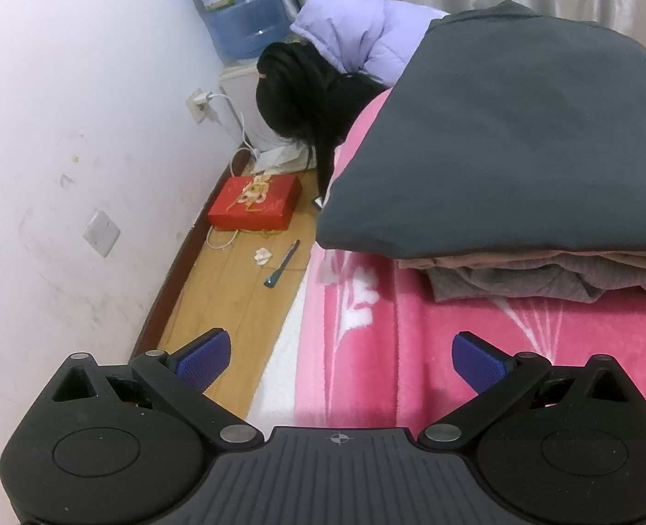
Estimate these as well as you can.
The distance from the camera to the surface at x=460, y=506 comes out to 41 mm.
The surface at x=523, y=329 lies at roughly 191 mm from the camera.
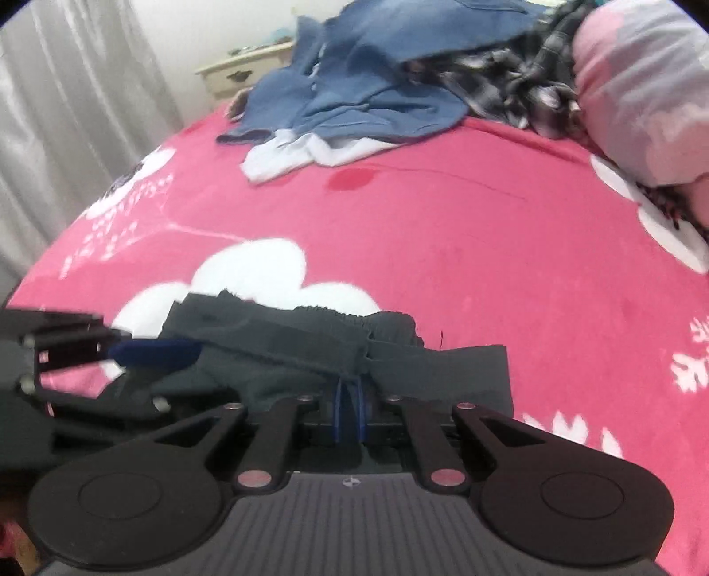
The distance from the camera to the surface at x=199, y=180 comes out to 374 mm.
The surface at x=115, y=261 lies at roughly 297 mm from the camera.
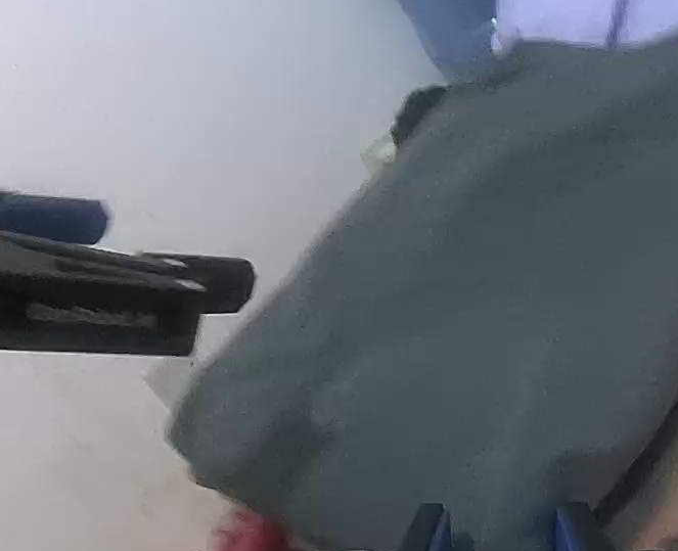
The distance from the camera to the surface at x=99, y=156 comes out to 1031 mm.
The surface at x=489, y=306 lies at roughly 233 mm from the camera.
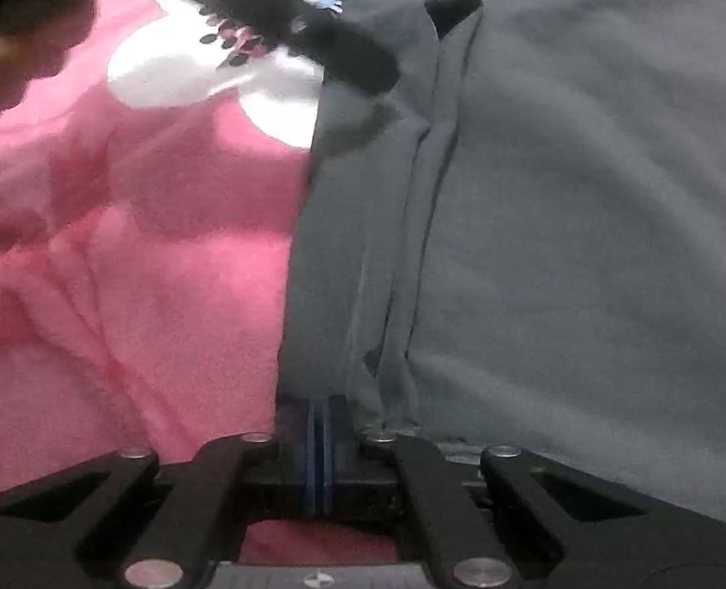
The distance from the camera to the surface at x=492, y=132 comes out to 208 mm.
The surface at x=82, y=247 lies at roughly 226 mm from the camera.
